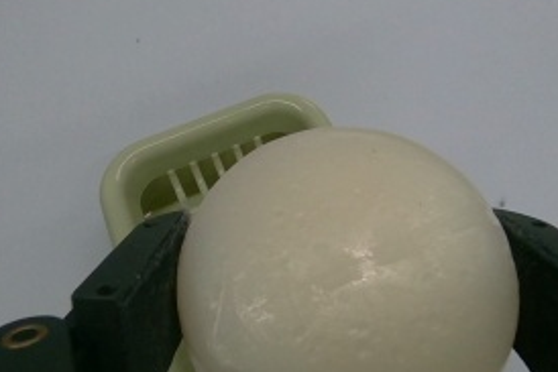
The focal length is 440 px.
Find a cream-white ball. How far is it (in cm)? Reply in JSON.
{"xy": [349, 297], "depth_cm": 7.0}
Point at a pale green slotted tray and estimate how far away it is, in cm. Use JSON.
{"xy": [163, 171], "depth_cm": 16.3}
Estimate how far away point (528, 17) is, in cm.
22.5
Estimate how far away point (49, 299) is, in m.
0.167
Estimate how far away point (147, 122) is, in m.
0.200
